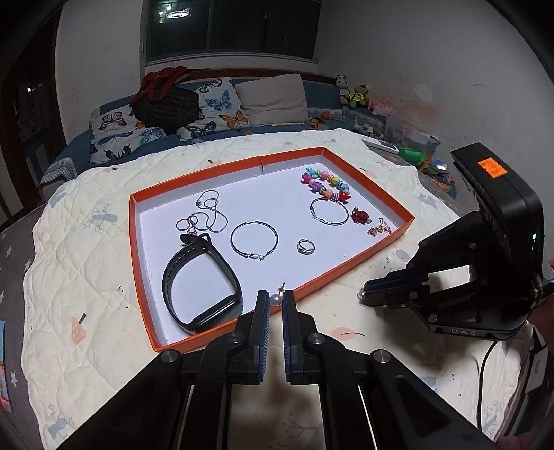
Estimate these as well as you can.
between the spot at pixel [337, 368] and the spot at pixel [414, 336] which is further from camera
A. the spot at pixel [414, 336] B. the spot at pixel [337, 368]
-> A
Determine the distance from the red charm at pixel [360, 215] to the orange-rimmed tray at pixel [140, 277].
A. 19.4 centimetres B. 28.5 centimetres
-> B
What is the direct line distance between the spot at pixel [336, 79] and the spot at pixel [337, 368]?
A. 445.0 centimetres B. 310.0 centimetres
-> B
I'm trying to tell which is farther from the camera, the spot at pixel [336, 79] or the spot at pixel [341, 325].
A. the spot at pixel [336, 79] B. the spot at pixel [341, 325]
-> A
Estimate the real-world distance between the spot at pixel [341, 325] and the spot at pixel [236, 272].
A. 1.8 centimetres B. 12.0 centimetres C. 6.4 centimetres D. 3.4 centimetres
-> B
